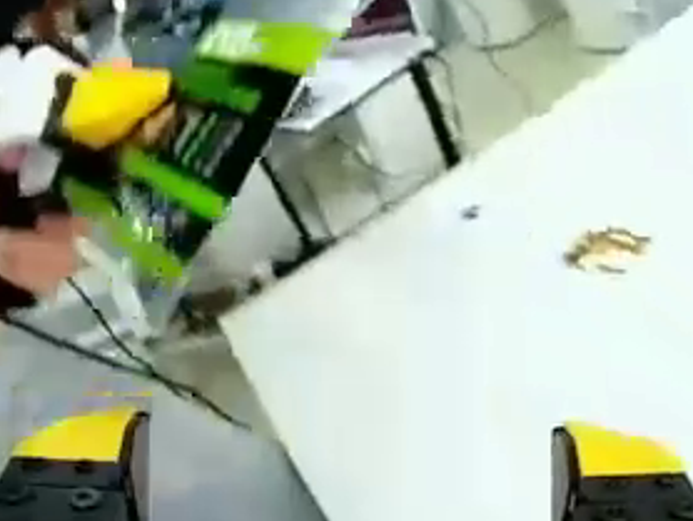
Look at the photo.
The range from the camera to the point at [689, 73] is 0.590 m.
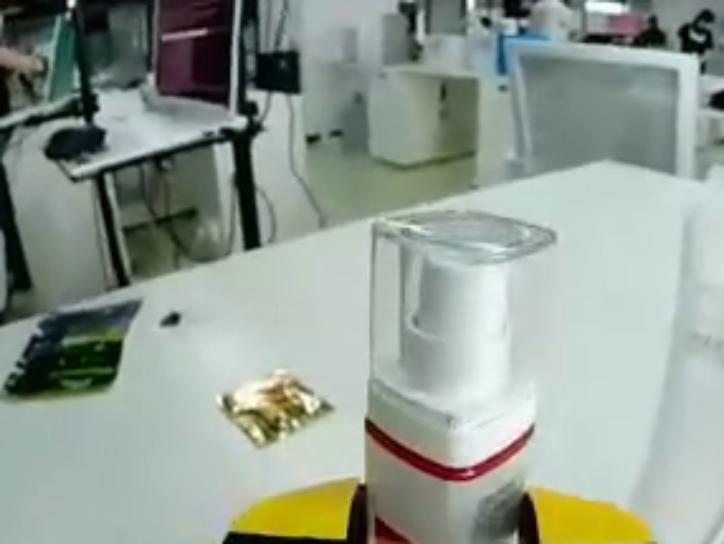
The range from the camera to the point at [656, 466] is 0.177 m.
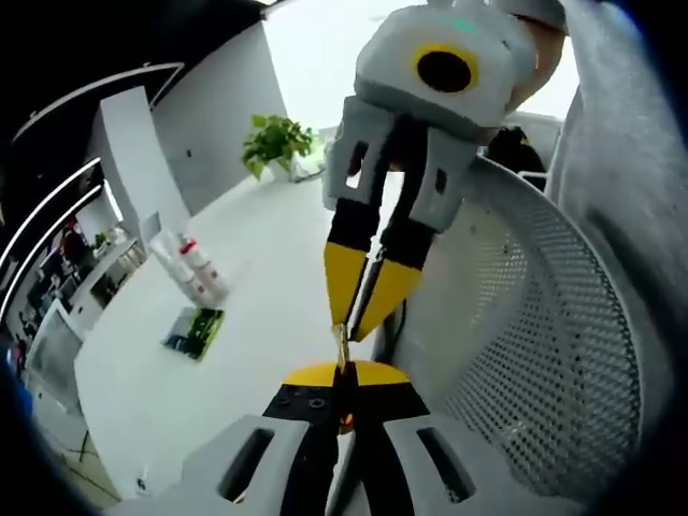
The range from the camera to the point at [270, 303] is 0.384 m.
